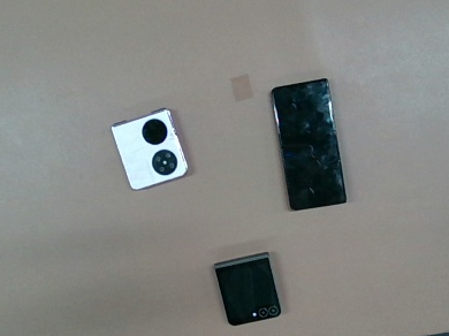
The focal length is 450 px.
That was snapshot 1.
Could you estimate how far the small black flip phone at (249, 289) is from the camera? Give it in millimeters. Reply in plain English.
Depth: 571 millimeters.
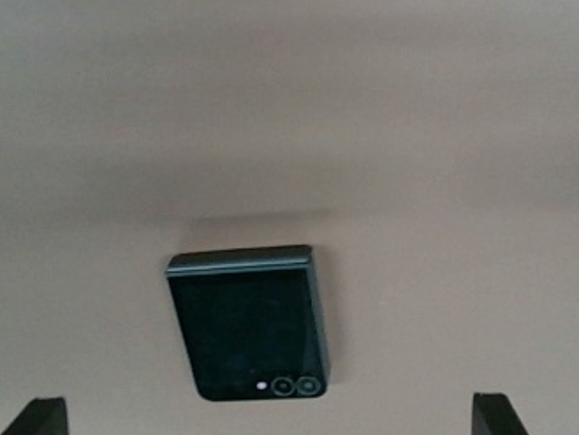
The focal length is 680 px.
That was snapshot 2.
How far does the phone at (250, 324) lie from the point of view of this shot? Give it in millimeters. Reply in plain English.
341 millimeters from the camera.
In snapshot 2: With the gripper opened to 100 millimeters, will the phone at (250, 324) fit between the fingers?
Yes.
